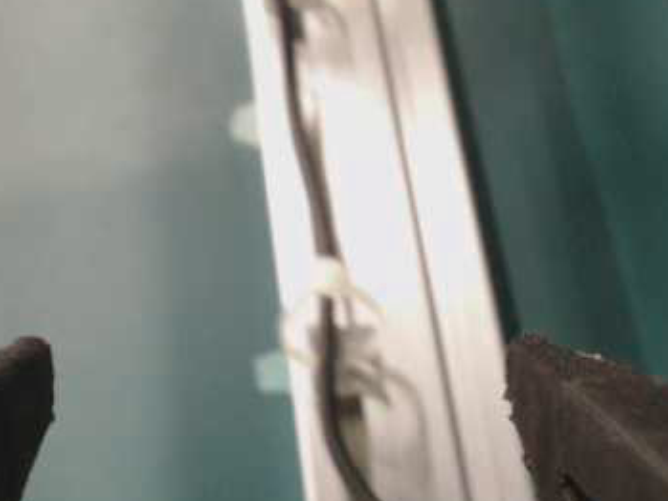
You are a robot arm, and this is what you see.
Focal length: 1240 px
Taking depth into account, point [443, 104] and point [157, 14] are 12 cm apart.
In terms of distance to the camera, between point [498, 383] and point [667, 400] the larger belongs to point [498, 383].
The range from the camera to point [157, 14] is 45 cm.
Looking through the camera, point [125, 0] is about 46 cm away.
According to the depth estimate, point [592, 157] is 41 cm from the camera.
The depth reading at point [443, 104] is 39 cm.
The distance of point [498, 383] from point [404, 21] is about 13 cm.
